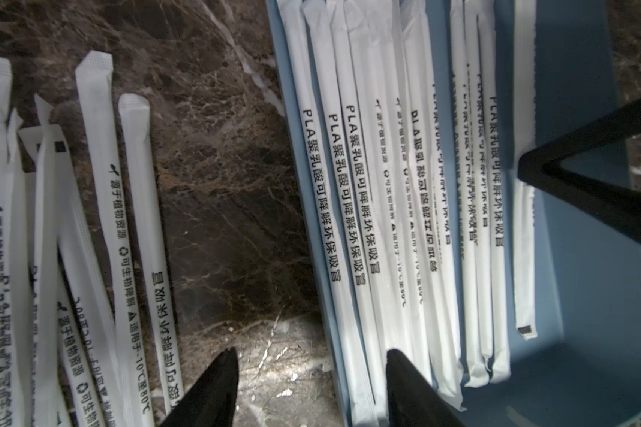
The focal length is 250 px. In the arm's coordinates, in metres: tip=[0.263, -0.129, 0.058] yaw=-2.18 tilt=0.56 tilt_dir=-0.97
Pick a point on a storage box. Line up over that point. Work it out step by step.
Storage box: at (583, 382)
Going straight down, the gripper lands at: (288, 318)
Offset right in the image ≈ 0.182 m
Offset up in the image ≈ -0.044 m
Image right, in the arm's axes = (cos(yaw), sin(yaw)) = (cos(-2.18), sin(-2.18)) = (-0.572, -0.820)
Image up, in the arm's axes = (-sin(yaw), cos(yaw)) = (0.820, -0.572)
Move = offset right × image right + offset up × image up = 0.182 × (-0.572, -0.820) + (-0.044) × (0.820, -0.572) = (-0.140, -0.124) m
Goal = tip + move = (0.263, -0.129) + (-0.140, -0.124) = (0.123, -0.253) m
Distance to move = √((-0.140)² + (-0.124)²) = 0.187 m
Lined up before moving (within 0.02 m)? 0.187 ≥ 0.02, so no
